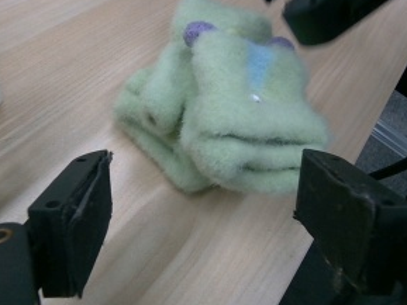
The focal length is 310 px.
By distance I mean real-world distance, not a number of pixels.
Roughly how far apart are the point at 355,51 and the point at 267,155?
177 millimetres

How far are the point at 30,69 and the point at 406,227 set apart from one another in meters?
0.173

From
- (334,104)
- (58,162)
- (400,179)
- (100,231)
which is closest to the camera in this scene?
(100,231)

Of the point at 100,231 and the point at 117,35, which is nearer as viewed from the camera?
the point at 100,231

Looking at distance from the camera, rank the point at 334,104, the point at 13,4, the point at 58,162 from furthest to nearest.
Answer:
the point at 334,104 → the point at 13,4 → the point at 58,162

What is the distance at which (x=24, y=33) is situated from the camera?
16.6cm

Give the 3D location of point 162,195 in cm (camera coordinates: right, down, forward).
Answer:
(-2.0, 2.1, 14.6)

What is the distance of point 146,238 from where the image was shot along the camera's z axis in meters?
0.134

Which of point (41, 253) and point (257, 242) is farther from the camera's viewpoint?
point (257, 242)

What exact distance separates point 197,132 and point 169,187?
1.65 inches

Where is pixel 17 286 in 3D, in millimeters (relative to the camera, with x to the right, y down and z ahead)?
(-31, 23, 49)

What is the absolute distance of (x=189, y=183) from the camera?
0.143 metres

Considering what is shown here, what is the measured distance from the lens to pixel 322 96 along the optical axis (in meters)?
0.213

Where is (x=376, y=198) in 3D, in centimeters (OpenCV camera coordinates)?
(3.7, 1.0, 6.9)

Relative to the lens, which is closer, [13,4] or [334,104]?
[13,4]

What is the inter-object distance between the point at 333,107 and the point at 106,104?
147 millimetres

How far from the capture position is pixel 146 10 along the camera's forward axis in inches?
8.02

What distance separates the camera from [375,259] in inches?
2.74

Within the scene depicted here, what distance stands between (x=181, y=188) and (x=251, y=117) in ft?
0.175

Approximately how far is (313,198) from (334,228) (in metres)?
0.011

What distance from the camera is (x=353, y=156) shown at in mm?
194

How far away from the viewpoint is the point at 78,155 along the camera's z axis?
0.142 metres

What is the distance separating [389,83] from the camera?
9.52 inches
